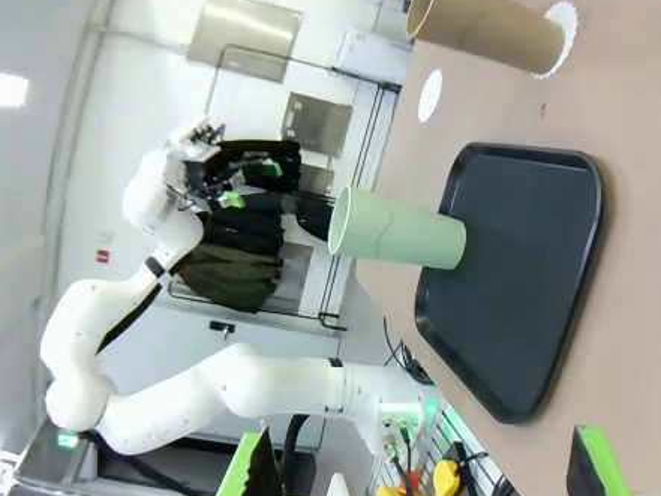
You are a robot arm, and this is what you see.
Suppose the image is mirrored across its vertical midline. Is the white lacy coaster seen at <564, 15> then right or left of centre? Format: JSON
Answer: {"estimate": "left"}
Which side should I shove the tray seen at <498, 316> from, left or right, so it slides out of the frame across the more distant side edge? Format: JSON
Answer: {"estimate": "right"}
